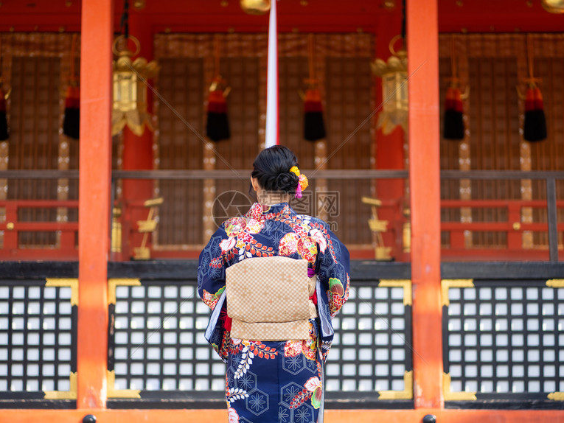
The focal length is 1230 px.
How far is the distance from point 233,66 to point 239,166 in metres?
1.21

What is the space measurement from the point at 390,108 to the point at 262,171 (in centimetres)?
604

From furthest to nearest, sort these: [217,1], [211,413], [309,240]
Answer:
[217,1], [211,413], [309,240]

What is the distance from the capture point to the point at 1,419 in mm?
8466

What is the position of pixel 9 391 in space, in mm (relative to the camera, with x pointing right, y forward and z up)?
(-1904, 8583, -1258)

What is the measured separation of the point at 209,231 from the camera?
14.9 m

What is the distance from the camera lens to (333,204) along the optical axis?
1461cm

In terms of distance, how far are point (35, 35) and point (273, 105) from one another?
7.68 m

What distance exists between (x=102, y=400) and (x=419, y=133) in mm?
2860

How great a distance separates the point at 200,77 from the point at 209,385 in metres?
6.94

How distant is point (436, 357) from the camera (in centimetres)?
844

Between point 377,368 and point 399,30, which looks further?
point 399,30

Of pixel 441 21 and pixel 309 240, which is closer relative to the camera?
pixel 309 240

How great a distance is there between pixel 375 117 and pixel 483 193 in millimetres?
1594

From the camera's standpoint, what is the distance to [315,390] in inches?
212

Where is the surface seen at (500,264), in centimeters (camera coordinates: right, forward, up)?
(155, 873, -38)

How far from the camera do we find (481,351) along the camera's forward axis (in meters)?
8.66

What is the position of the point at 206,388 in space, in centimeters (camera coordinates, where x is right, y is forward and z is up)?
(-53, 859, -124)

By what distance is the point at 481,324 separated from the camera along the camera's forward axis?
8.70m

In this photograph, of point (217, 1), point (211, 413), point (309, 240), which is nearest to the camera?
point (309, 240)

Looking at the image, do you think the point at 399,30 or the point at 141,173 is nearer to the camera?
the point at 141,173

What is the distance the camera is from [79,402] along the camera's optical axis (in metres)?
8.41

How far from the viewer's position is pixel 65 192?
1478 centimetres
